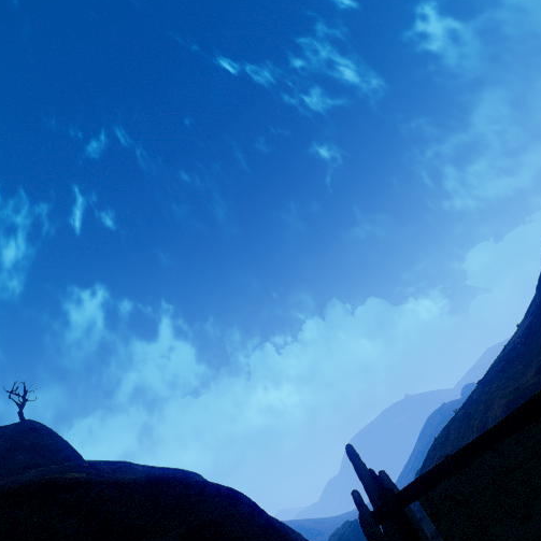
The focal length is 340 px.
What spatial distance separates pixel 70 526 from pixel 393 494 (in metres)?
7.97

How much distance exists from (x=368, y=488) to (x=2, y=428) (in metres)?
31.7

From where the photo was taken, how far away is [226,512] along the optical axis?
8.80 m

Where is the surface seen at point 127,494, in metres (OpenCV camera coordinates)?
(-3.82, 5.98, 9.82)

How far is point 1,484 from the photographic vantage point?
16.4 m

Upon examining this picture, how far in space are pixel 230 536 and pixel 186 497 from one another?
1.92 m

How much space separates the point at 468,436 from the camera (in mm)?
32159

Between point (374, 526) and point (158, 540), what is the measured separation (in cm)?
621

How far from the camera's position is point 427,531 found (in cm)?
2604

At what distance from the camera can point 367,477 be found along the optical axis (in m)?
11.1

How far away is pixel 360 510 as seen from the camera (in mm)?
10325

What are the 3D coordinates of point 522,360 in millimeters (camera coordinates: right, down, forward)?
(25138, 8766, 33845)

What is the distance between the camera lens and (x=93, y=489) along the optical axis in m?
9.81

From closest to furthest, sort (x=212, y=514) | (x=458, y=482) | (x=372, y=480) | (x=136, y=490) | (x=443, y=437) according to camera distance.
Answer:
(x=458, y=482) < (x=212, y=514) < (x=136, y=490) < (x=372, y=480) < (x=443, y=437)

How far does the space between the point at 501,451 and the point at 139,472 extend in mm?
25023

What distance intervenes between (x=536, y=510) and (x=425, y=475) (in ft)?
3.21

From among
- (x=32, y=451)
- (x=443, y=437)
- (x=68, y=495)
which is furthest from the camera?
(x=443, y=437)

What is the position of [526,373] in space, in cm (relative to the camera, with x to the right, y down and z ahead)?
(2307, 906, 3059)

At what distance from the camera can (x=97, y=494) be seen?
31.6 ft

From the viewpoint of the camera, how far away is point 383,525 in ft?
34.0

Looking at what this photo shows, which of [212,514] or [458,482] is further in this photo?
[212,514]

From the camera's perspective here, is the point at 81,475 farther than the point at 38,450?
No
